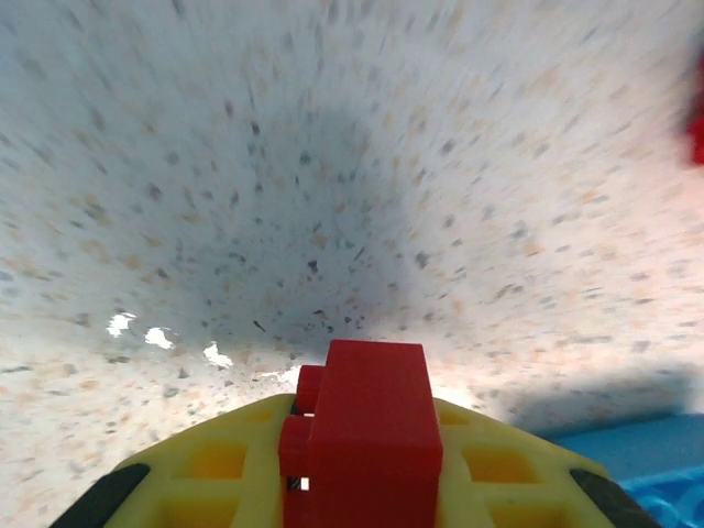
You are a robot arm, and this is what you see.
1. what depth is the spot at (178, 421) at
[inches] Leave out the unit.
4.5
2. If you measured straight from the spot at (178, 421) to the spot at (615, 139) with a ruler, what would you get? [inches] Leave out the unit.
5.4
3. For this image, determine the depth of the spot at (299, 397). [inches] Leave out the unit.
3.4
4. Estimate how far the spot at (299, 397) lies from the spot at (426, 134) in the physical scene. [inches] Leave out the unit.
2.6
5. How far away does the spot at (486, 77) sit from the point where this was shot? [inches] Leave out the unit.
4.0
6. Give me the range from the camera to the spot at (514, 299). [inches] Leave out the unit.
4.6
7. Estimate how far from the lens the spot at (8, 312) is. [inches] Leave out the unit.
4.0
